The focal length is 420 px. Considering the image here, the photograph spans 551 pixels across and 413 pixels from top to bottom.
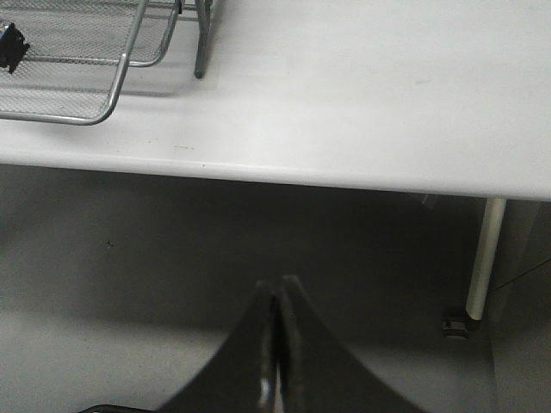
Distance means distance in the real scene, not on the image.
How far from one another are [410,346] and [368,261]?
0.754 ft

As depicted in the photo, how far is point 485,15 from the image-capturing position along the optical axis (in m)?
0.506

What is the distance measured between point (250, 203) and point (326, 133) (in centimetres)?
79.7

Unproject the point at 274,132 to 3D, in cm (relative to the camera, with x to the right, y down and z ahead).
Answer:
(0.1, -6.6, 44.2)

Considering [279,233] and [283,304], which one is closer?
[283,304]

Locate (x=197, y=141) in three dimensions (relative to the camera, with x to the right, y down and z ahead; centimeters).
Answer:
(-7.8, -5.7, 44.0)

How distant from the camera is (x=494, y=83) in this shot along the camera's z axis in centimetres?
46.2

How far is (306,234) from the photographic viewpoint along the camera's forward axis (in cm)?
117.9

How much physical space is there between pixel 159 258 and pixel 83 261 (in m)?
0.212

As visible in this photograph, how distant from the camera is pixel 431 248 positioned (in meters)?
1.145

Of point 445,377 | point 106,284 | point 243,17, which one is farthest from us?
point 106,284

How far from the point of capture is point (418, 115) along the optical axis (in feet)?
1.463

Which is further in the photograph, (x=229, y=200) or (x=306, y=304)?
(x=229, y=200)

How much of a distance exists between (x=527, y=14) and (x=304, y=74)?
0.280 metres

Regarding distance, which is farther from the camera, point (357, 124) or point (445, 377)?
point (445, 377)

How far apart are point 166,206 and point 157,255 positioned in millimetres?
146

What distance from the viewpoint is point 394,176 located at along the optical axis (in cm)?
41.6

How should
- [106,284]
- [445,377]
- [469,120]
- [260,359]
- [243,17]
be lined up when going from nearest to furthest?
[260,359] < [469,120] < [243,17] < [445,377] < [106,284]

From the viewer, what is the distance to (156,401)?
40.02 inches

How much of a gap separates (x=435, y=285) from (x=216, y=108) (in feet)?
2.837

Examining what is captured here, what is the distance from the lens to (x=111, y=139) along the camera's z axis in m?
0.444

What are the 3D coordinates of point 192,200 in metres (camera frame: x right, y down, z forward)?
(-0.234, 0.013, 1.234)

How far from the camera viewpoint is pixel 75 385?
40.85 inches
